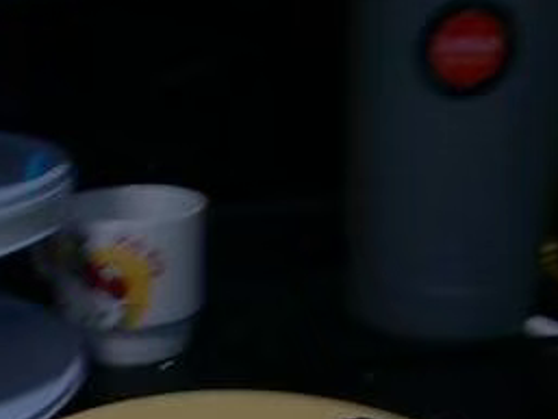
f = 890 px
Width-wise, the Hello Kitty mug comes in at 3 inches.
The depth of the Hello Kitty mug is 18 inches.
